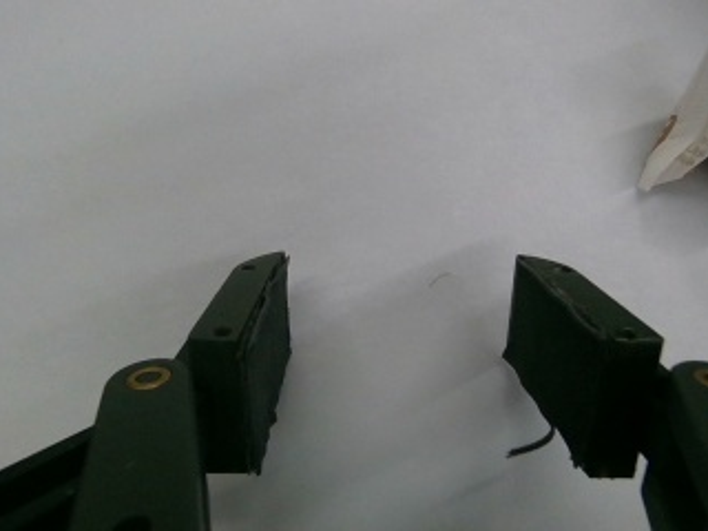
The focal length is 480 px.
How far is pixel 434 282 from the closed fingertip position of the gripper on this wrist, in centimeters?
1.1

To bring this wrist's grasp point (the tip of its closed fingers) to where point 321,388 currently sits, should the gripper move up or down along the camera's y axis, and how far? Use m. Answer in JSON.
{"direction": "down", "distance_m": 0.020}

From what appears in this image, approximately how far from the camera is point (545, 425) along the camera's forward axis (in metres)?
0.109

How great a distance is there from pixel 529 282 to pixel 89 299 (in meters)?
0.097

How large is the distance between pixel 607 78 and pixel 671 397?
109mm

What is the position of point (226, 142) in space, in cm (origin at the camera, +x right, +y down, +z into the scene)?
(-3.3, -3.2, 12.6)

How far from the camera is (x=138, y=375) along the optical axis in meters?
0.066

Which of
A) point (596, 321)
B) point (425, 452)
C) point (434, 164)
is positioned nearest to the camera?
point (596, 321)

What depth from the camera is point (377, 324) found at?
0.374ft

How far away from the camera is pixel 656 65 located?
141 mm

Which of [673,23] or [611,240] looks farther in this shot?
[673,23]

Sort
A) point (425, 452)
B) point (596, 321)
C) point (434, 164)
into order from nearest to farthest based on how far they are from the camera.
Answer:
point (596, 321) < point (425, 452) < point (434, 164)

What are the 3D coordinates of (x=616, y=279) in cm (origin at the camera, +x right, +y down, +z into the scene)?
(6.6, 0.4, 12.0)

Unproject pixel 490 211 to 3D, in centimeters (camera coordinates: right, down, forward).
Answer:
(3.5, -1.4, 12.4)

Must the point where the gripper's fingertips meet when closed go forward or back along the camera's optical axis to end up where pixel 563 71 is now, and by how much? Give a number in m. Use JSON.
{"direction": "forward", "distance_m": 0.025}

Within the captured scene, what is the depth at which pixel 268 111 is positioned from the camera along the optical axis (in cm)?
12.9

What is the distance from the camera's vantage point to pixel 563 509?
104 millimetres

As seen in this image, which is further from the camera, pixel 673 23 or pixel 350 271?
pixel 673 23

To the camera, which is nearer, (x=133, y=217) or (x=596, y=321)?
(x=596, y=321)

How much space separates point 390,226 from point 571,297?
5.3cm

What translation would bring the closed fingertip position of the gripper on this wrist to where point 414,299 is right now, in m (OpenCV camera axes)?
(0.004, 0.001, 0.003)

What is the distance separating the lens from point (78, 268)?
115 millimetres

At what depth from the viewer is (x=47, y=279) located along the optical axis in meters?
0.113

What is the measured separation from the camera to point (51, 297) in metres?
0.112

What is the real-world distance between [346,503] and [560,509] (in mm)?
47

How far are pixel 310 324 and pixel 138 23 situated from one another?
0.099 m

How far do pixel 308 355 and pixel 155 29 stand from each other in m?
0.101
